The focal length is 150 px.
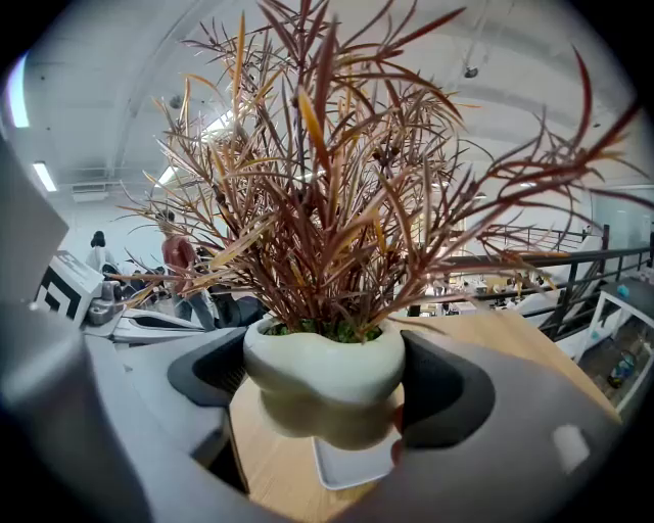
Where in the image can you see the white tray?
[354,464]

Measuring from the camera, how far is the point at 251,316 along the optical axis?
126.6cm

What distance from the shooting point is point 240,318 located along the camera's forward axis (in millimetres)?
1193

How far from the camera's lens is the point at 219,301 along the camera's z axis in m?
1.167

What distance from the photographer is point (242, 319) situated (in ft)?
3.938
